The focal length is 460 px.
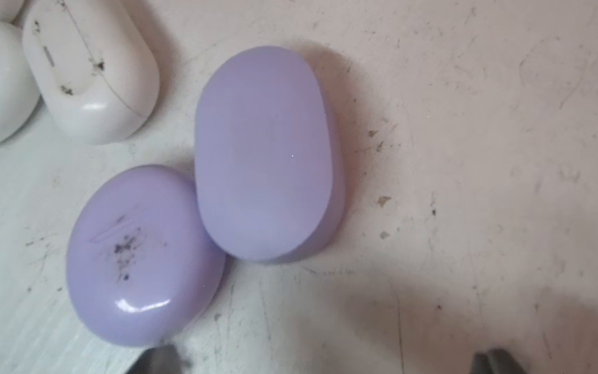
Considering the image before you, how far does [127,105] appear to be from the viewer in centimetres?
15.7

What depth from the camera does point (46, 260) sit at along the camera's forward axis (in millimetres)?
174

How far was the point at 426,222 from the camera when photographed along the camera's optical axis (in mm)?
134

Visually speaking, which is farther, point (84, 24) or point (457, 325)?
point (84, 24)

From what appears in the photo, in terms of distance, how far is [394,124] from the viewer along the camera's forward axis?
0.143 meters

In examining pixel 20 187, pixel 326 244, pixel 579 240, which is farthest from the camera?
pixel 20 187

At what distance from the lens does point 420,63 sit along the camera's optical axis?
0.472ft

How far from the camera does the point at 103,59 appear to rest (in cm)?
15.6

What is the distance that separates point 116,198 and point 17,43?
8.5cm

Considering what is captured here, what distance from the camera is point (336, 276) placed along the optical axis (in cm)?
14.0

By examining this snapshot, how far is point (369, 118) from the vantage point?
0.146 metres

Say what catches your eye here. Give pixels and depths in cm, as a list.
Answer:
- round lilac case (143, 256): 13.8 cm

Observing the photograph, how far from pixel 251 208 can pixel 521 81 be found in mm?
88

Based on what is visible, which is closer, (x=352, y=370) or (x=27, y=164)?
(x=352, y=370)

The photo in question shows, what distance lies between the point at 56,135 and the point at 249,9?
8.8 cm

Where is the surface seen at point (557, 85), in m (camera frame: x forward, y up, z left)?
(0.129, 0.029, -0.078)

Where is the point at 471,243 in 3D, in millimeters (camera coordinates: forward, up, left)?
(129, -14, -49)

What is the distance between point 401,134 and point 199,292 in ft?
0.240
